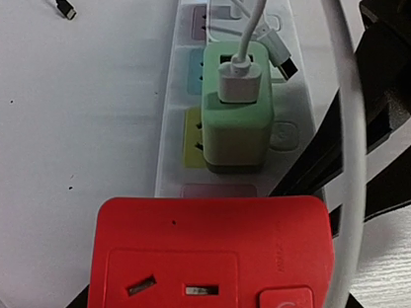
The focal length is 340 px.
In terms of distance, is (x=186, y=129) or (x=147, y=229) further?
(x=186, y=129)

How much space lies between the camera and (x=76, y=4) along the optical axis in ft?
0.884

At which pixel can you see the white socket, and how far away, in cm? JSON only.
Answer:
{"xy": [303, 121], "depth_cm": 16.1}

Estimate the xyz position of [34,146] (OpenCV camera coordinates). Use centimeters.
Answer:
(-11.2, -0.3, 20.2)

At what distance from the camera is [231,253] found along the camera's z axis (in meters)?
0.078

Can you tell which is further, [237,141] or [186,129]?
[186,129]

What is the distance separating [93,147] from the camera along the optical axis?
0.657ft

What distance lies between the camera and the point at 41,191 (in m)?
0.188

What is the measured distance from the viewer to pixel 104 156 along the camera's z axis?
19.7cm

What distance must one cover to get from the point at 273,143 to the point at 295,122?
17 mm

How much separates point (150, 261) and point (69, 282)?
11.2cm

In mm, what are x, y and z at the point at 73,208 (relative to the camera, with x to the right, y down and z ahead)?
(-75, 32, 182)

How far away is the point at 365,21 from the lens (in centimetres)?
11.4

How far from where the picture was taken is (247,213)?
8.3 cm

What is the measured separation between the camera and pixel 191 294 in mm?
75

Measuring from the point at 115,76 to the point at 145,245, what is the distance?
171mm

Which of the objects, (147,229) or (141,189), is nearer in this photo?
(147,229)

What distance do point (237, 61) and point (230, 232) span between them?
61 mm

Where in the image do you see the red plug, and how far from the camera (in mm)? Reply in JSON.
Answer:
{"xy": [205, 256], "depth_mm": 78}
